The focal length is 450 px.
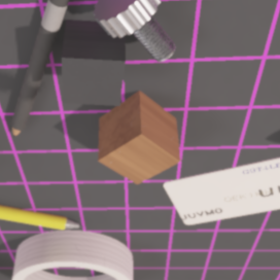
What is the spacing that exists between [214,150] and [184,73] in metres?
0.060

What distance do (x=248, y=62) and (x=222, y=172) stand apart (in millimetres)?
81

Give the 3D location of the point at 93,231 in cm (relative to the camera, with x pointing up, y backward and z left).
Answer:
(-6.6, -31.7, 3.4)

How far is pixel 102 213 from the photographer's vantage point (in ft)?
0.975

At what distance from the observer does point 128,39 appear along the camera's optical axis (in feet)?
0.620

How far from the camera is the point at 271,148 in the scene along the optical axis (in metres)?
0.249

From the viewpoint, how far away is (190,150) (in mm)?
248

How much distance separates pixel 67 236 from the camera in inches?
12.23

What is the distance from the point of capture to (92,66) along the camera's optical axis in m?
0.168

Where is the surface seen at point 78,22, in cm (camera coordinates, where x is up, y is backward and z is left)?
(4.8, -18.0, 2.5)

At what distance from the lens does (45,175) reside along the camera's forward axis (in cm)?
26.2

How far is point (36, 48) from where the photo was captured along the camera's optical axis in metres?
0.182

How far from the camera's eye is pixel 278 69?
0.674 feet

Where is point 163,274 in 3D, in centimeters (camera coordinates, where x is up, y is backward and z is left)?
(-11.2, -37.4, -1.9)
